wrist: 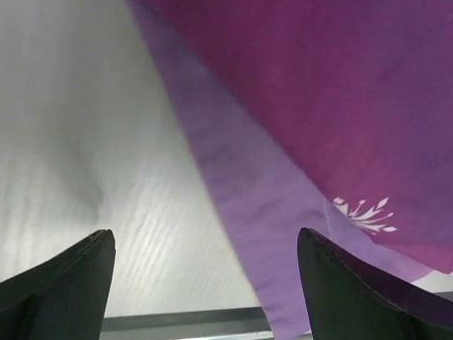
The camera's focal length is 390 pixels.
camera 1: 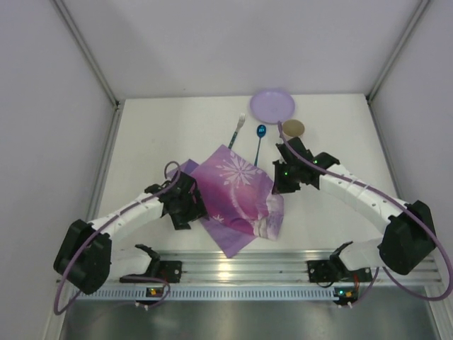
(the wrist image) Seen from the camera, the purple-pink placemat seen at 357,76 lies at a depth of 0.129m.
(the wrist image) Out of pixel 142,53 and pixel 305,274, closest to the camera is pixel 142,53.
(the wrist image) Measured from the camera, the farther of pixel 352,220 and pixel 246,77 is pixel 352,220.
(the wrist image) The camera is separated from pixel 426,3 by 0.120m.
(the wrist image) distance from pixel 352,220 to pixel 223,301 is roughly 0.082m
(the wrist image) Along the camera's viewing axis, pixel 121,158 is 0.127m out.
